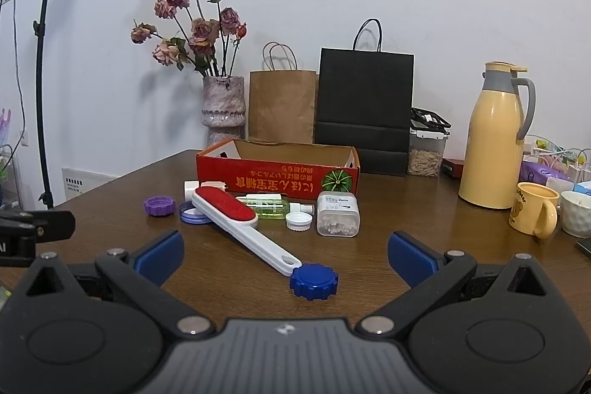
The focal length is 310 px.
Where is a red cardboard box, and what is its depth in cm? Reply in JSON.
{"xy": [289, 169], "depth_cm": 60.5}
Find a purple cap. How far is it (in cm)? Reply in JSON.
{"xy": [158, 205], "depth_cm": 49.2}
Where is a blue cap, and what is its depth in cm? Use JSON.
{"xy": [312, 281], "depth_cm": 31.8}
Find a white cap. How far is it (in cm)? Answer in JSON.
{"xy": [296, 207], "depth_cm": 51.2}
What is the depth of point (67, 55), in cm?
111.1
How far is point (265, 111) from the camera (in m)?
0.92
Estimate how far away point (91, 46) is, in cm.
107.3
